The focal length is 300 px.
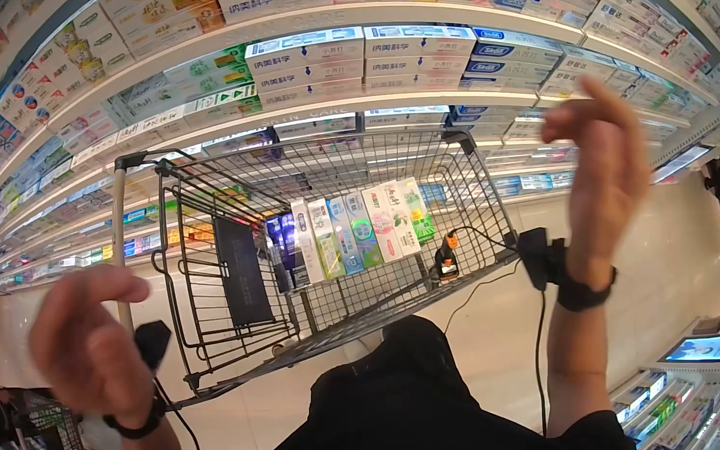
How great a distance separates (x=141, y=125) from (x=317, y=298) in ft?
2.308

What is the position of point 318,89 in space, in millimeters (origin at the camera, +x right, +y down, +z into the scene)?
(-90, -284, 574)

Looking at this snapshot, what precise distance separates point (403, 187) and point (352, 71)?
0.395 metres

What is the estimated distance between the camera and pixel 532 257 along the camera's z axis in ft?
0.806

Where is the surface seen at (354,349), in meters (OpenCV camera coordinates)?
(-0.030, 0.524, 1.181)

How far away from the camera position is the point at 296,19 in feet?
1.236

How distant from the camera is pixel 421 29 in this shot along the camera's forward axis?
1.526 ft

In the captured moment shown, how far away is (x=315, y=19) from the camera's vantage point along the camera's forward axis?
1.246 feet

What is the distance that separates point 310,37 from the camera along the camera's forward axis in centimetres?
46.1

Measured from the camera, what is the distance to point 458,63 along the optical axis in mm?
541

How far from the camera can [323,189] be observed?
86.6 centimetres

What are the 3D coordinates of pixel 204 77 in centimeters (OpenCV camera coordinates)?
(-33.2, -31.0, 50.9)

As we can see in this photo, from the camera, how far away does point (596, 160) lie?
0.129m

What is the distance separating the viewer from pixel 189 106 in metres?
0.550

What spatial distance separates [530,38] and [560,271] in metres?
0.557
